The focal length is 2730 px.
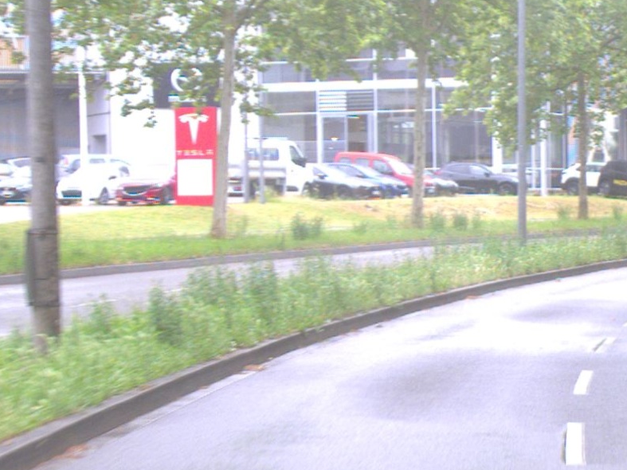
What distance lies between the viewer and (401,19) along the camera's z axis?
74232mm

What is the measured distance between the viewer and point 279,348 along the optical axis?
25435 mm

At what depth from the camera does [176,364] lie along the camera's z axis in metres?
21.1

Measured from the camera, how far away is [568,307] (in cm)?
3697

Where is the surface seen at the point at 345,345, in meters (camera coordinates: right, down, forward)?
(0.31, 1.08, 26.87)

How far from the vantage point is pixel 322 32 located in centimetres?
6794

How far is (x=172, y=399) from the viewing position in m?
19.9

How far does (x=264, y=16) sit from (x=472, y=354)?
38375 mm

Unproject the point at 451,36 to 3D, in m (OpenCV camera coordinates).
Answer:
(3.93, -5.62, 77.70)

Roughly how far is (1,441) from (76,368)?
3.34 meters

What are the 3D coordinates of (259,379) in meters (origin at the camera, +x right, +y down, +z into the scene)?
(-0.44, 1.16, 22.05)

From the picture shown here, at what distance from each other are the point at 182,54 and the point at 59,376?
1929 inches

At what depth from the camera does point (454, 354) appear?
25810 mm

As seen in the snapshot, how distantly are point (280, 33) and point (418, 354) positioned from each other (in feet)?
143

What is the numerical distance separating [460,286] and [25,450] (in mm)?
25252

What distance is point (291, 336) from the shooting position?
26296 mm

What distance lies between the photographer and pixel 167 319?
23750 mm
